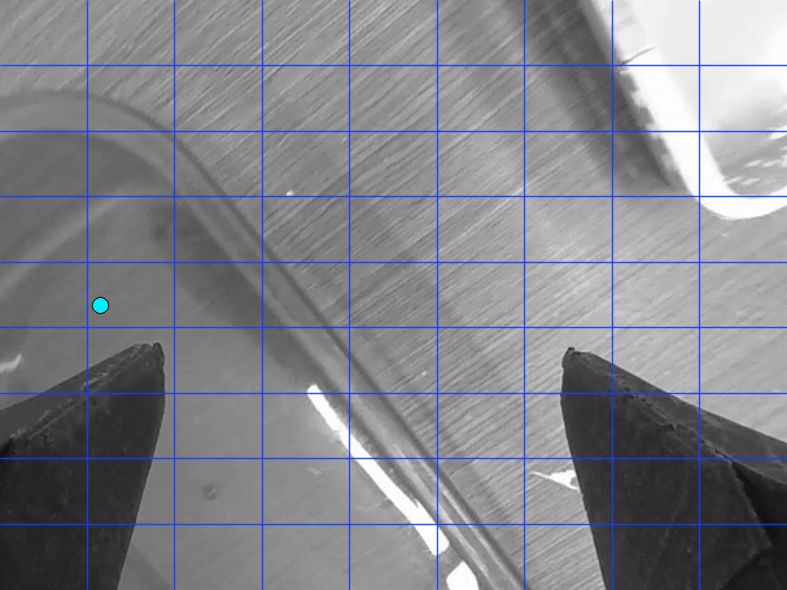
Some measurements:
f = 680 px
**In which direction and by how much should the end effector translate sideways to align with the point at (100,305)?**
137 millimetres left.

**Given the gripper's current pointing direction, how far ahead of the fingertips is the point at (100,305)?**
Approx. 129 millimetres.

